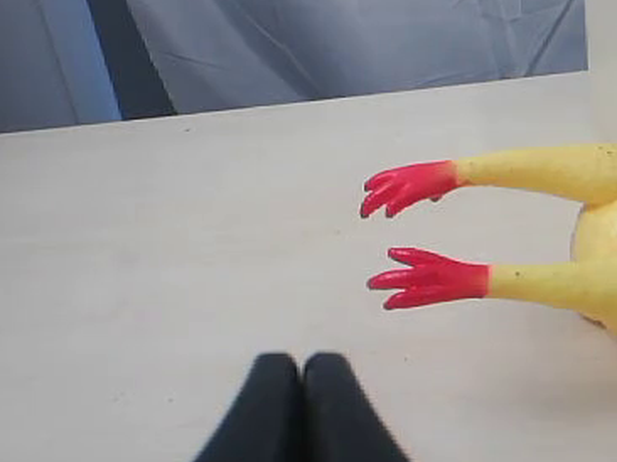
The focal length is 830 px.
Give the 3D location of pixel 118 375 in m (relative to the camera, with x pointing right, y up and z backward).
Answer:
(-0.098, -0.074, -0.433)

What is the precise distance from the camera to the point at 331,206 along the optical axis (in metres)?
0.547

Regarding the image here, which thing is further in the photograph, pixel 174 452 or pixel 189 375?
pixel 189 375

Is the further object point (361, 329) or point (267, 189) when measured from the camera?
point (267, 189)

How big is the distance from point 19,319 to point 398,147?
0.285 meters

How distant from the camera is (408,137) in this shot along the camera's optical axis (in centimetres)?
61.7

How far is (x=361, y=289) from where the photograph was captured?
18.28 inches

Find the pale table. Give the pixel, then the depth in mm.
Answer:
(96, 314), 481 mm

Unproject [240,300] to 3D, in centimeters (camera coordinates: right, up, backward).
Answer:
(-3.9, -4.0, -47.2)

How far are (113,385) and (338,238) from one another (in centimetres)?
16.3

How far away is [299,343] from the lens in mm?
433

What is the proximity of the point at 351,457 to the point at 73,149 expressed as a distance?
2.100 ft

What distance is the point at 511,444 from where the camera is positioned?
36.0 cm

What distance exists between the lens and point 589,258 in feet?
1.203

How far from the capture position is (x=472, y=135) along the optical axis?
60.5 centimetres

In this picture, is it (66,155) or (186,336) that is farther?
(66,155)

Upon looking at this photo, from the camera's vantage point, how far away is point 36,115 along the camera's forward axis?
114.0 centimetres

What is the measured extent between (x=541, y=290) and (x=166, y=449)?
0.182m
